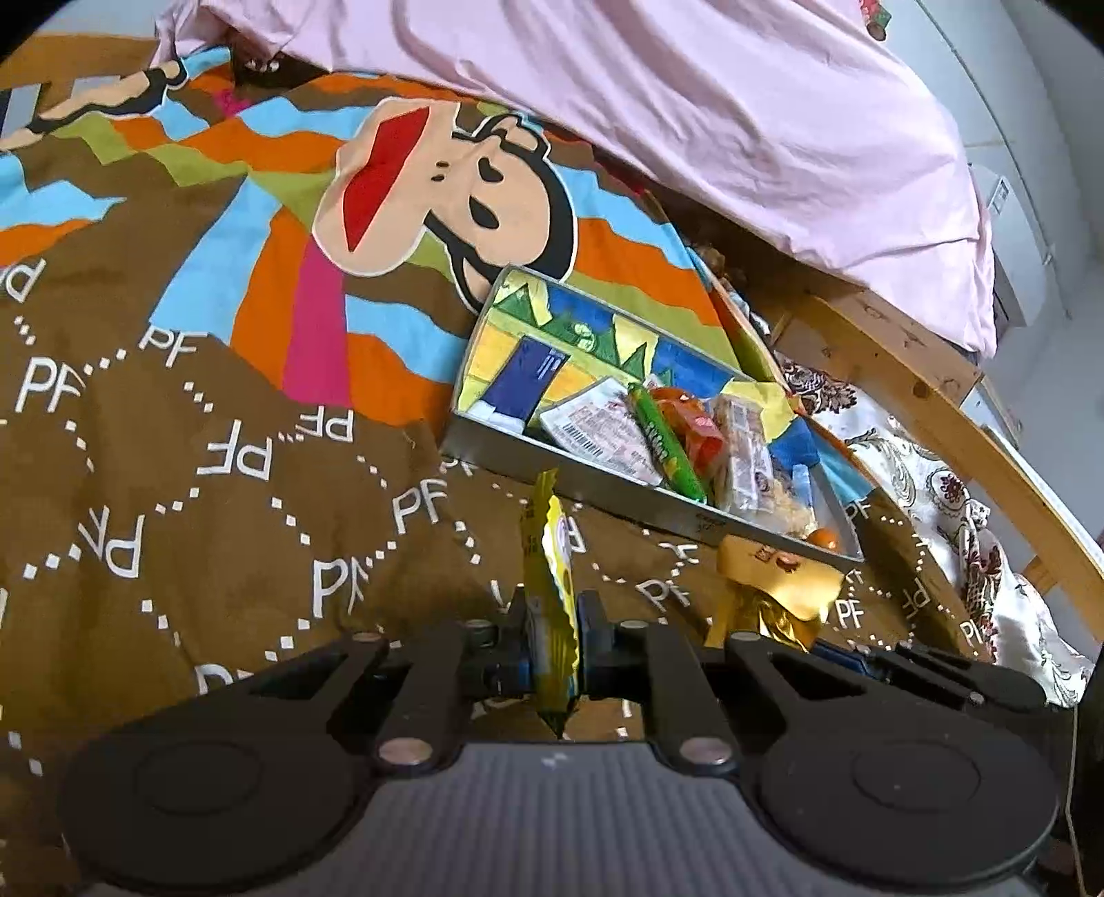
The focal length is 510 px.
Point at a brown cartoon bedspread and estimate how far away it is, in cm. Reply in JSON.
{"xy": [243, 294], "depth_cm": 24.5}
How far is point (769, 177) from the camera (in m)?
0.627
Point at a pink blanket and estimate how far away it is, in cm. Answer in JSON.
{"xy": [768, 110], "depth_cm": 56.9}
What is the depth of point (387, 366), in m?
0.303
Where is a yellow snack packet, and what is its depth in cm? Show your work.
Location: (550, 590)
Opposite edges: (527, 605), (575, 601)
Apparent span = sqrt((575 - 527)^2 + (605 - 601)^2) = 48 px
Actual span ≈ 1.1 cm
Distance = focal length * actual span / apparent span = 510 * 1.1 / 48 = 11.7 cm
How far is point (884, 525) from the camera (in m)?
0.409
